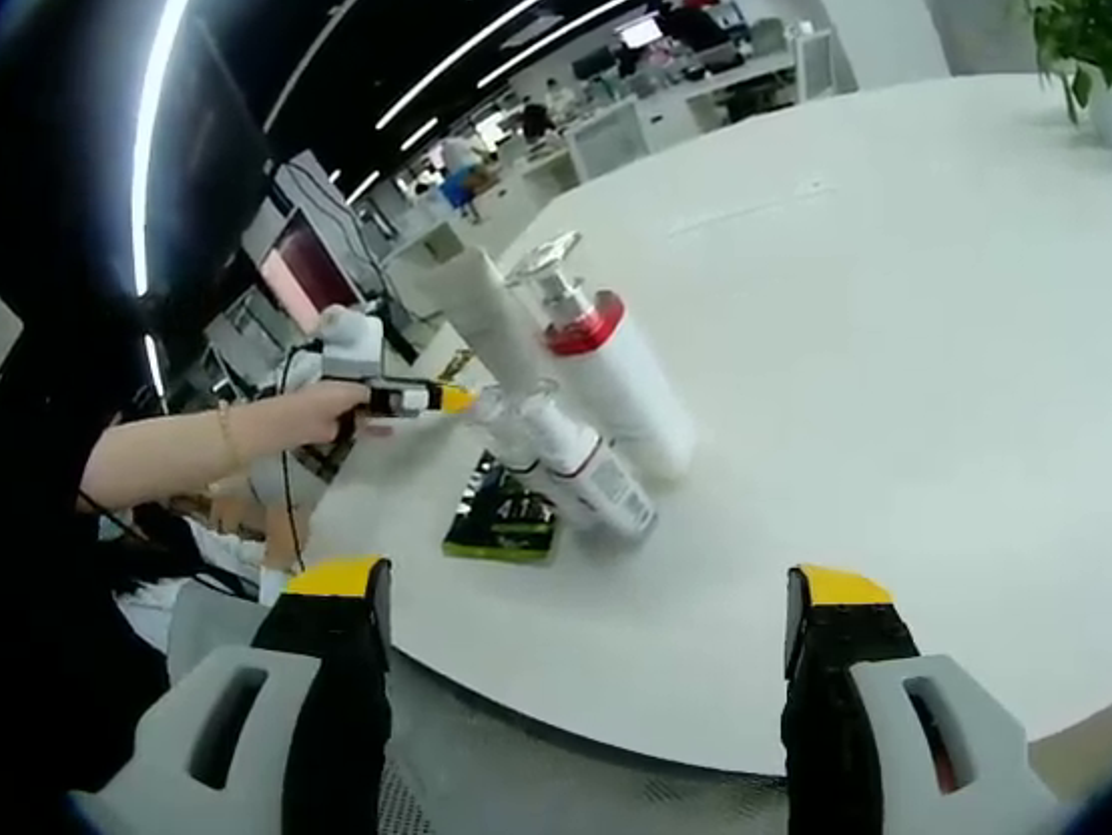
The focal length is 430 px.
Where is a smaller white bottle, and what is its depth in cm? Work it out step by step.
Location: (577, 458)
Edge pixels: (565, 487), (607, 444)
Apparent span = √((607 − 565)² + (487 − 444)²) = 60 px
Actual span ≈ 3.1 cm
Distance from the camera = focal length × actual span / apparent span = 430 × 3.1 / 60 = 22.2 cm
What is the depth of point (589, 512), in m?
0.23
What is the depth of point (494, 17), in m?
3.47
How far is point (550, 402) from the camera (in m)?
0.20
